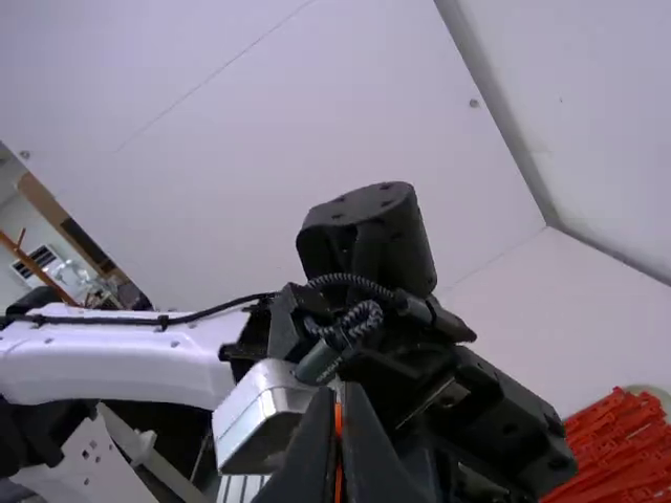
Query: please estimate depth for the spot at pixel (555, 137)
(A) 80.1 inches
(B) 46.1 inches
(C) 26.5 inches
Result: (C)
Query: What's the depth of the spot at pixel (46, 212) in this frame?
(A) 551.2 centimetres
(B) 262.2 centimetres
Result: (B)
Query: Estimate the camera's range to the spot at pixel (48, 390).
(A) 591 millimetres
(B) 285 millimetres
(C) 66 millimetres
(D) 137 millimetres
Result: (B)
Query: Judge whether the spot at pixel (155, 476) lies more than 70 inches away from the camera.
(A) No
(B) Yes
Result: (A)
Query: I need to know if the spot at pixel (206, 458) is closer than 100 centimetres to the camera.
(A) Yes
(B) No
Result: (B)
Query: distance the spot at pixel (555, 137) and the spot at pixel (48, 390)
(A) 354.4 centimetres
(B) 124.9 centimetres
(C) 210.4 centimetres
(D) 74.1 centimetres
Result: (D)
